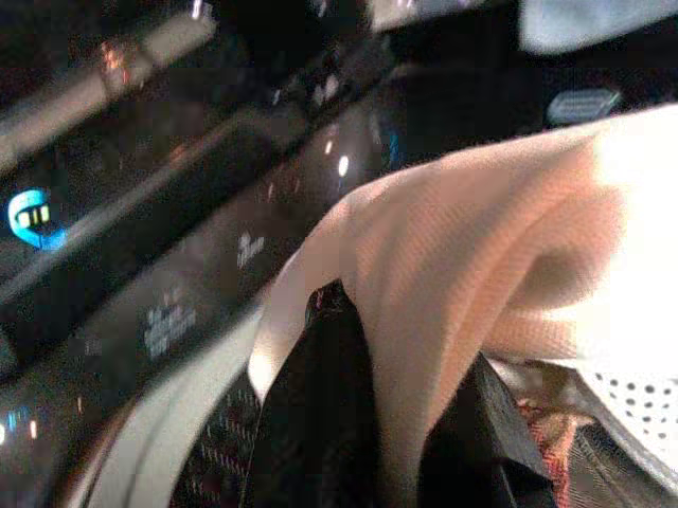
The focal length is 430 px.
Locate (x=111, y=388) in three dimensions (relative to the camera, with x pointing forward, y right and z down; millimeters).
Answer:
(309, -166, 98)

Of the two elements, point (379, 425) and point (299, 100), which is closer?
point (379, 425)

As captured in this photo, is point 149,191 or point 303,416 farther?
point 149,191

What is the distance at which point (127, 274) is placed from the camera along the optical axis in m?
0.28

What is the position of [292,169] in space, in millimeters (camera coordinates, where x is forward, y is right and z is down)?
(315, -36, -61)

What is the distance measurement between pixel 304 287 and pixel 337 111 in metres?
0.22

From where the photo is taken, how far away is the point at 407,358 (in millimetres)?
60

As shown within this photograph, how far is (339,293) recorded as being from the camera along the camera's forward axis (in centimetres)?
8.4

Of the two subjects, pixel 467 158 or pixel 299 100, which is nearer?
pixel 467 158

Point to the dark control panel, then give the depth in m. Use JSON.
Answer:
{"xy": [159, 243], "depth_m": 0.286}

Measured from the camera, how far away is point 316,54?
286mm

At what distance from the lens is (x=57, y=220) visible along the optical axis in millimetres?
245

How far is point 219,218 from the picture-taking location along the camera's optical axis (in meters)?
0.30

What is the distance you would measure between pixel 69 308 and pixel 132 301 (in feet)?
0.12

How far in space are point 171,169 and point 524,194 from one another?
254mm

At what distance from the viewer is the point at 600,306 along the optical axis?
6.8 centimetres

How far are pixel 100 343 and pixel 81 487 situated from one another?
10.5cm

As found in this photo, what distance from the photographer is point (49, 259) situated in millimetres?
251

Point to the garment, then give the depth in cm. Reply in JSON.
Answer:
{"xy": [509, 243], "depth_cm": 5.7}
